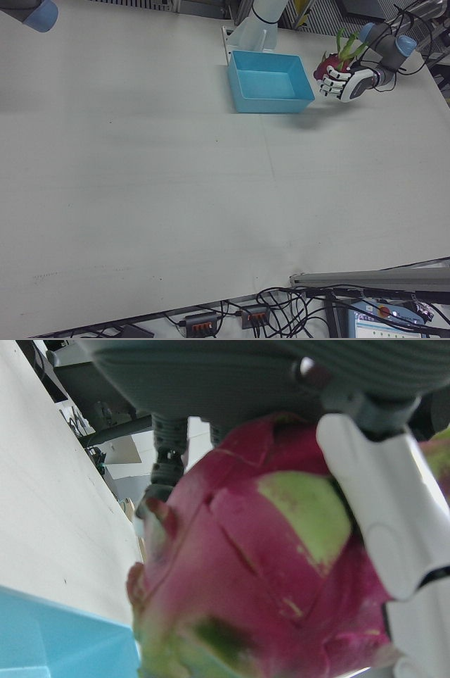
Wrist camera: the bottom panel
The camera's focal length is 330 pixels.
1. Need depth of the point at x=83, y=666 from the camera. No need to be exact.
376 mm
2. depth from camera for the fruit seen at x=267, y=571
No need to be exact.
81 mm
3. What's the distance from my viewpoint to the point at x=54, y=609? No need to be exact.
217 mm
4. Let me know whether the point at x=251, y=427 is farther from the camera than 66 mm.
yes
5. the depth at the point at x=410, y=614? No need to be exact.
67 mm
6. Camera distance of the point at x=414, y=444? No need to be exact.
69 mm
